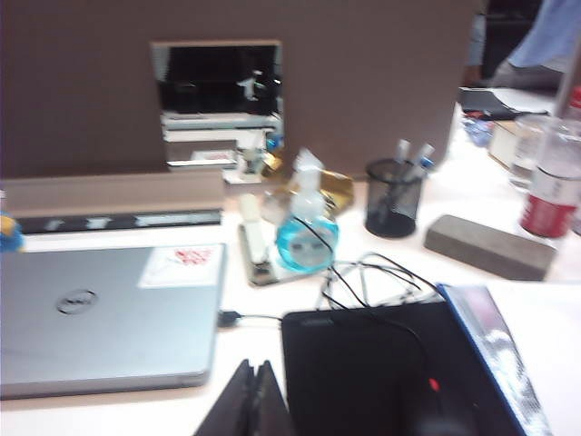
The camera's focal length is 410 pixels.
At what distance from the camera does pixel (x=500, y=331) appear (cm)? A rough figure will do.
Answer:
about 44 cm
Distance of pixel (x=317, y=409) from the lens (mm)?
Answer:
about 379 mm
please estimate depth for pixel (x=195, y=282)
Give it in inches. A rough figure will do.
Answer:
about 20 in
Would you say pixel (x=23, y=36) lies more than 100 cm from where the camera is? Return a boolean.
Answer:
false
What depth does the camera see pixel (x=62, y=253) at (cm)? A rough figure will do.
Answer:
about 56 cm
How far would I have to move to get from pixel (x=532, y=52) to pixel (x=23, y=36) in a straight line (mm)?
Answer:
about 1482 mm
